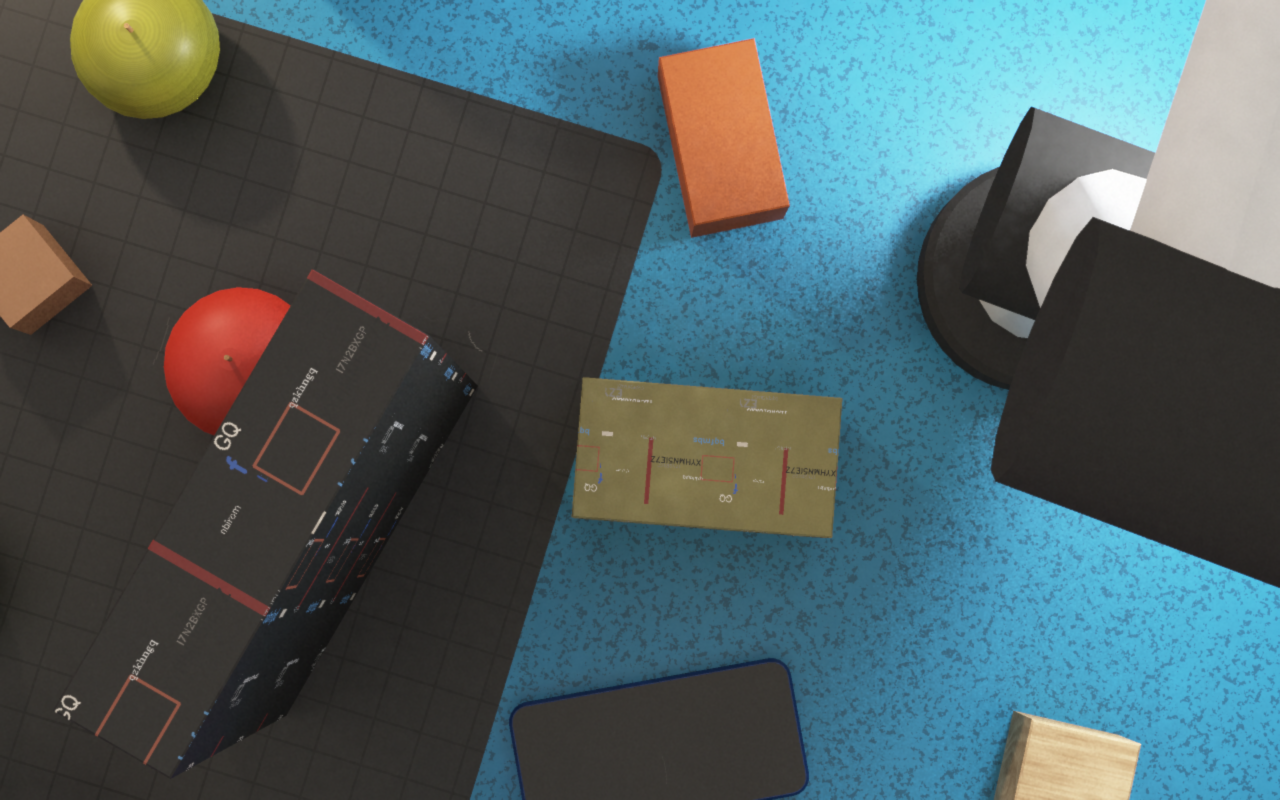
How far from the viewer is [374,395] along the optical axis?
2.855 ft

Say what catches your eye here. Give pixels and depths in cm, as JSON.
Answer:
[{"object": "cube", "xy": [35, 276], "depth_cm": 113.4}]

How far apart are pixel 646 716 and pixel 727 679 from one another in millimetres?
45

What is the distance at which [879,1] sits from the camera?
1.19 m

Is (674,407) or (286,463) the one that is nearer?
(286,463)

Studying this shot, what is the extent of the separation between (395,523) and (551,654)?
0.343 feet

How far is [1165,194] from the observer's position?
72.2cm

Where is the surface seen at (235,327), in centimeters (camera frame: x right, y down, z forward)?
(-19.7, -3.5, 110.5)

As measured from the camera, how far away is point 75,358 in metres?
1.17

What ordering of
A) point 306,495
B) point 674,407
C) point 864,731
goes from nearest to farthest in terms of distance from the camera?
1. point 306,495
2. point 674,407
3. point 864,731

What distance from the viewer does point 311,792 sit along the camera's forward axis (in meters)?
1.16

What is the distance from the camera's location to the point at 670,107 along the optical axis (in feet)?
3.72

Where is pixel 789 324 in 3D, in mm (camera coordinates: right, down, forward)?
(77, -39, 1177)

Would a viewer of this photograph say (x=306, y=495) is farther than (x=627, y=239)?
No

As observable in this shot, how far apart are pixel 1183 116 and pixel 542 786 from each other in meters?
0.55

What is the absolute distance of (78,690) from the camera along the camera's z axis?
863mm

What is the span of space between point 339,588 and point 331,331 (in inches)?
9.01

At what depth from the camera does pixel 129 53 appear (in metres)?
1.11
